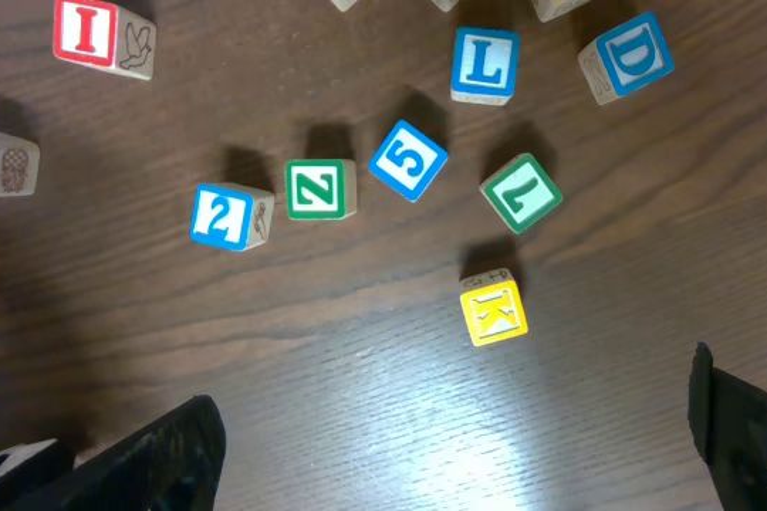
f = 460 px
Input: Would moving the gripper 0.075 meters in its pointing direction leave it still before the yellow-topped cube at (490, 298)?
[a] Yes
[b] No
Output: a
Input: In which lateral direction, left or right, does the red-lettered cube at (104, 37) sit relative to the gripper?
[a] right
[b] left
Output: b
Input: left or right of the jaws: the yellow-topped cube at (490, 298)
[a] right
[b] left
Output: a
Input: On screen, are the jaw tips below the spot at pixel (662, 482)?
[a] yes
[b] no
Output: b
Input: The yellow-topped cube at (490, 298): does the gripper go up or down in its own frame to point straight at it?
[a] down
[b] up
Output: a
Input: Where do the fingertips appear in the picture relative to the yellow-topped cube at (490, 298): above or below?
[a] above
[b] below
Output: b
